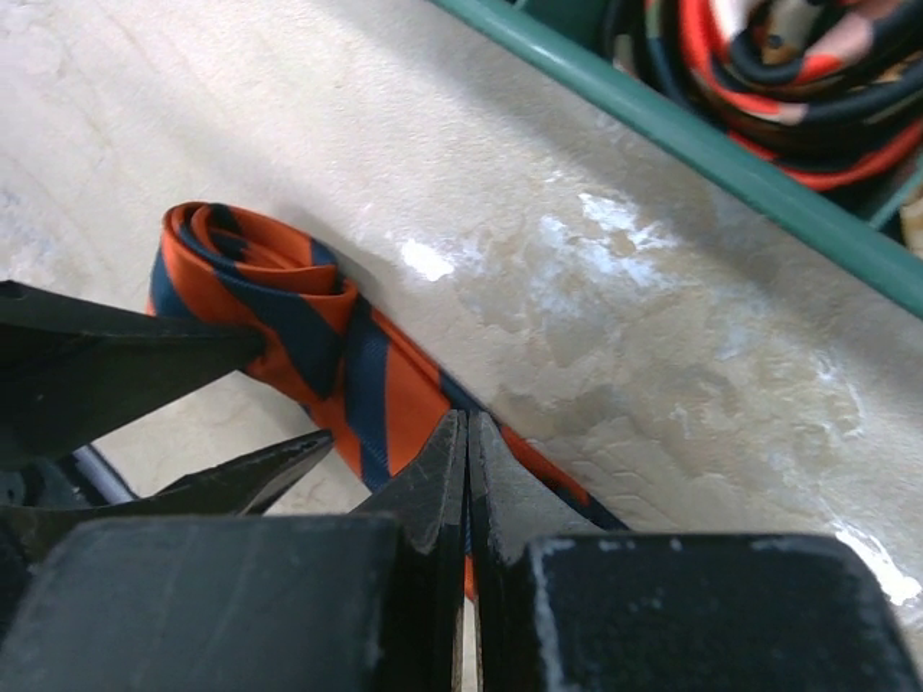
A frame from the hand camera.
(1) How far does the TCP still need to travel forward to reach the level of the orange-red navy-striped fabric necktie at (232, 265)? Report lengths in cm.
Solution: 4.8
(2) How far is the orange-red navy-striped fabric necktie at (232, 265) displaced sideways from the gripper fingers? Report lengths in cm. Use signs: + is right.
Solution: -7.1
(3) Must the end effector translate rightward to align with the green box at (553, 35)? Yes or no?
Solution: yes
